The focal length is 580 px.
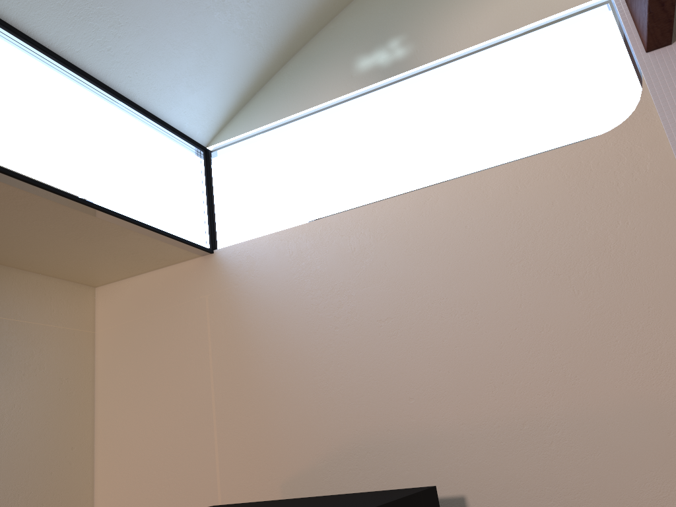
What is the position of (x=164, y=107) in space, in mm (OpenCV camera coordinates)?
(-835, -814, 2819)

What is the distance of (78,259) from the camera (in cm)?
278

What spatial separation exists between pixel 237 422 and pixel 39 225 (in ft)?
3.86

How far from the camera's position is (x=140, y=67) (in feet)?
8.54

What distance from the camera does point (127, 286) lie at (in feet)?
10.2

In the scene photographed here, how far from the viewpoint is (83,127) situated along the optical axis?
2.42 metres

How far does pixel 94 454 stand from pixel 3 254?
1078 mm

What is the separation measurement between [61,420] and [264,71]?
6.57ft

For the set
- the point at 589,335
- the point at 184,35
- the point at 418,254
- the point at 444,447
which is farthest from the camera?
the point at 184,35

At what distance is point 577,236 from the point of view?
7.10 feet

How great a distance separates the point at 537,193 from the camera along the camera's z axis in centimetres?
227

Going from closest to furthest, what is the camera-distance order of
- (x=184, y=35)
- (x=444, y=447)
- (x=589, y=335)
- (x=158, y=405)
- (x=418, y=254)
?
(x=589, y=335) → (x=444, y=447) → (x=418, y=254) → (x=184, y=35) → (x=158, y=405)

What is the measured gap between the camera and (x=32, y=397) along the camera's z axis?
8.89ft

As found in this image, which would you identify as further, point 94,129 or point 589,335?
point 94,129

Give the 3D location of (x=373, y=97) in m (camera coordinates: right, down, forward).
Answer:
(0.17, -0.87, 2.83)

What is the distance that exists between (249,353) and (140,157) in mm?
1032

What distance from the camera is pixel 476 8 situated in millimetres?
2658

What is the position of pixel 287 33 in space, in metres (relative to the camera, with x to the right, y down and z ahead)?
(-0.25, -1.22, 2.93)

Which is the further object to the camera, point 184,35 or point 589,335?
point 184,35

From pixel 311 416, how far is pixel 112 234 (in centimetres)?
117

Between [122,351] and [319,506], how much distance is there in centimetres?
176

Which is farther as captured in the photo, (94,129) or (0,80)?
(94,129)

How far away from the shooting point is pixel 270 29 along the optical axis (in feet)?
9.38
